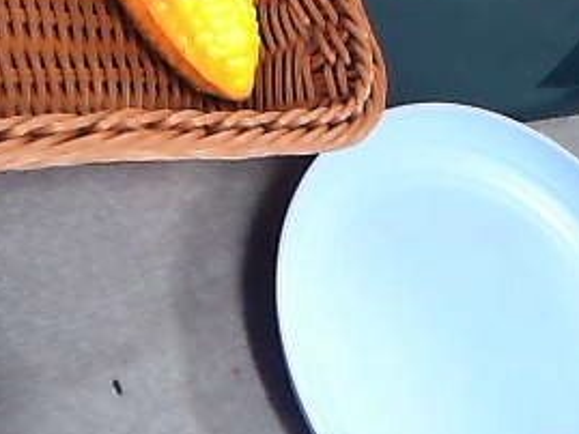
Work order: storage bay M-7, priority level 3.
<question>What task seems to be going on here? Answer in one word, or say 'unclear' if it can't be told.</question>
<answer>Unclear</answer>
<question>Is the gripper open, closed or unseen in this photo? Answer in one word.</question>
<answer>Unseen</answer>
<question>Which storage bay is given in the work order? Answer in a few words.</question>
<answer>Bay M-7</answer>
<question>how far is it the basket at (x=44, y=134) to the plate at (x=487, y=349)</question>
<answer>8.1 inches</answer>
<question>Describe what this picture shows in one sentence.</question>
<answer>A brown wicker basket holding a yellow object that looks like an ear of corn sits next to a pale blue oval plate on a grey surface.</answer>
<question>In this picture, how far from the camera is the plate at (x=487, y=349)?</question>
<answer>15.5 inches</answer>
